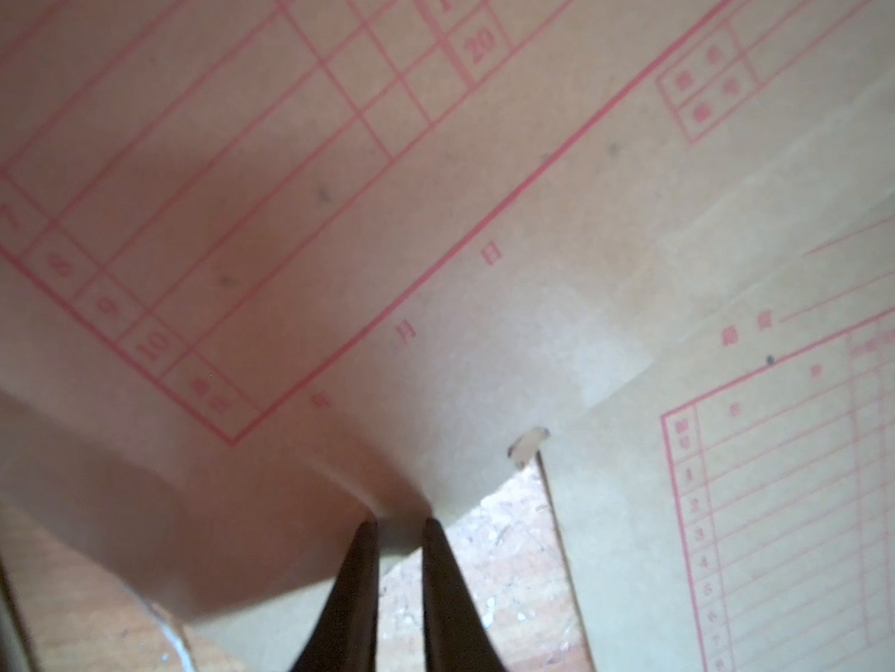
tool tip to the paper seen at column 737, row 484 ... 3.9 in
